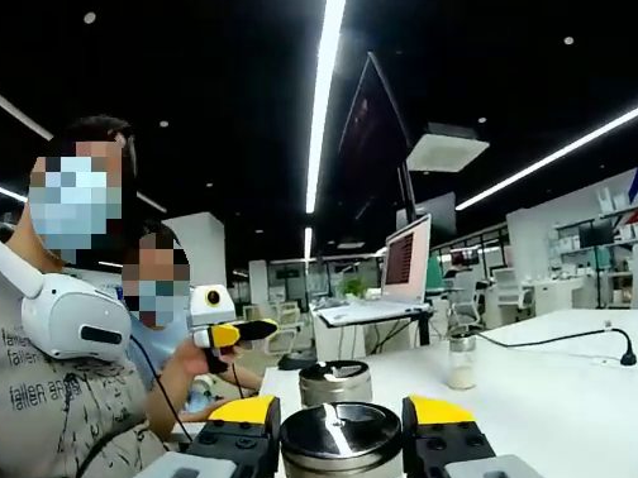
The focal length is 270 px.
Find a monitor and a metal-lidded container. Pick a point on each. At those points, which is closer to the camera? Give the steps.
Monitor: at (409, 244), depth ~ 80.5 cm
Metal-lidded container: at (341, 379), depth ~ 17.4 cm
Comparison: 17.4 < 80.5
Closer: metal-lidded container
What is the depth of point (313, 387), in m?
0.178
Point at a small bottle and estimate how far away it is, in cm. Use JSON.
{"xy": [462, 342], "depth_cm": 38.7}
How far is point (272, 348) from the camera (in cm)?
284.6
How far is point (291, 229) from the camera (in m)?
5.825
